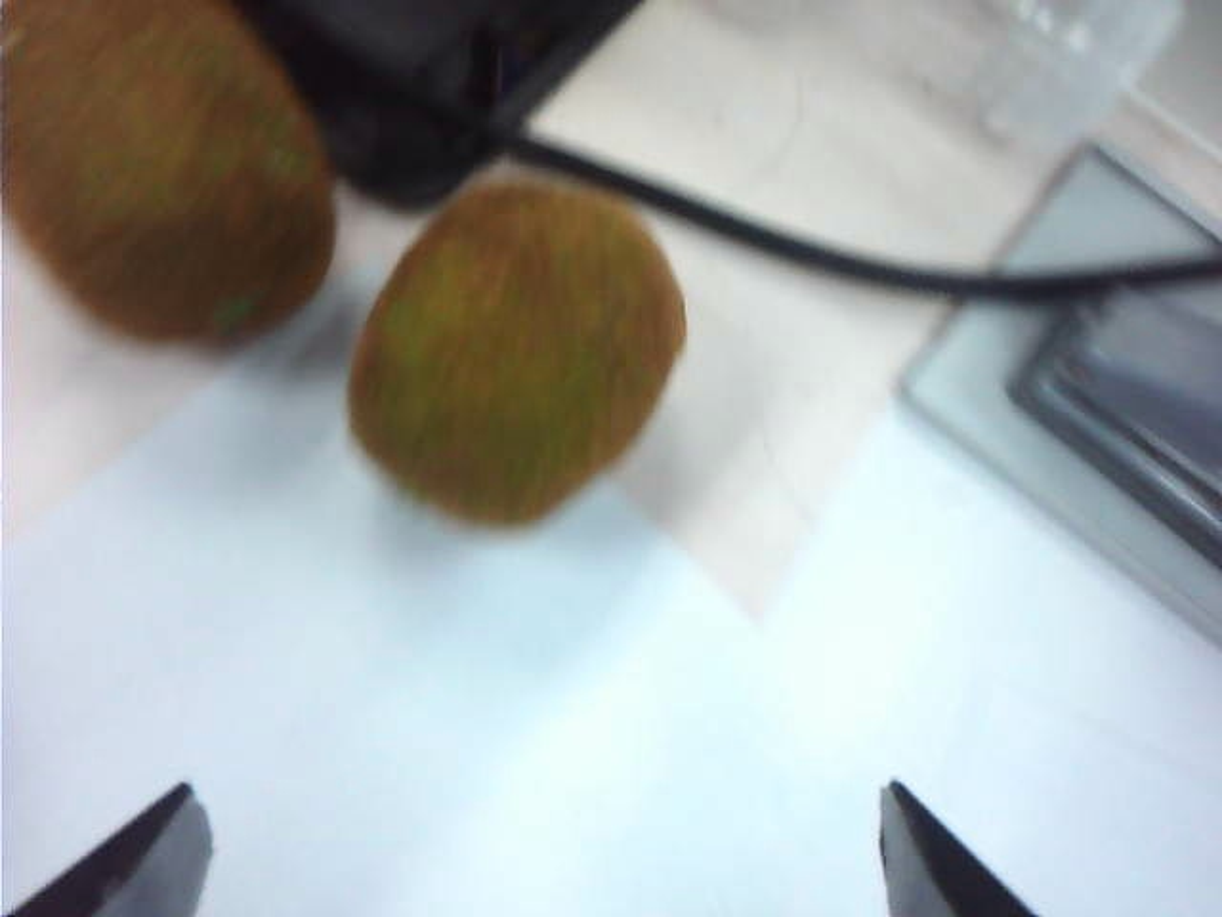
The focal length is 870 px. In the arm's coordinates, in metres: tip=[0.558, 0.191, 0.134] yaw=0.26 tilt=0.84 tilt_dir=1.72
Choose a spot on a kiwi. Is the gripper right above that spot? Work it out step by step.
Kiwi: at (520, 344)
Where the gripper would land: (530, 754)
Gap right in the picture ≈ -0.006 m
Gap up in the picture ≈ 0.068 m
Picture right, in the arm's axes = (cos(yaw), sin(yaw)) = (cos(0.26), sin(0.26)) = (0.966, 0.257)
Picture up, in the arm's axes = (-sin(yaw), cos(yaw)) = (-0.257, 0.966)
Move = gap right * picture right + gap up * picture up = -0.006 * (0.966, 0.257) + 0.068 * (-0.257, 0.966) = (-0.023, 0.064) m
New position = tip + move = (0.558, 0.191) + (-0.023, 0.064) = (0.535, 0.255) m
Distance to move = sqrt((-0.023)^2 + 0.064^2) = 0.068 m
Lined up (within 0.02 m)? 0.068 >= 0.02, so no
